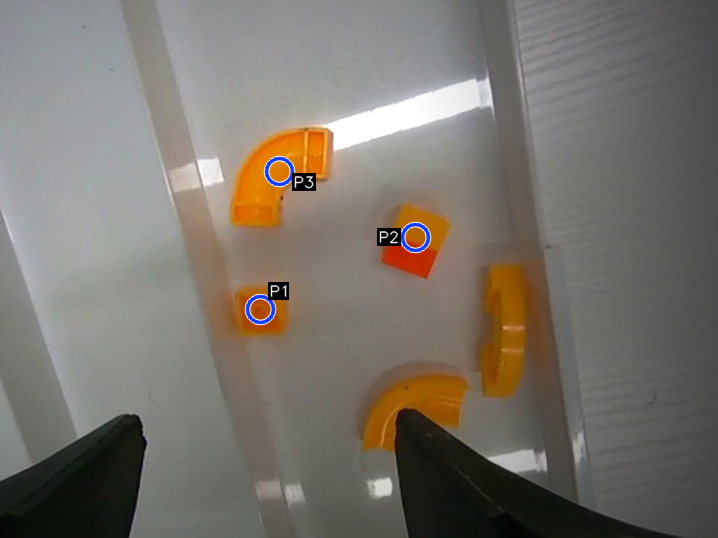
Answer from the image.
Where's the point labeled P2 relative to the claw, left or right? right
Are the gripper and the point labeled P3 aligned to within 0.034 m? yes
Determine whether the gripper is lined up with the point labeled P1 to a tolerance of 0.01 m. no
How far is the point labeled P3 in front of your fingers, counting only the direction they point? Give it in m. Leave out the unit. 0.089
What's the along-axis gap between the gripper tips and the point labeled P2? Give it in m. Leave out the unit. 0.063
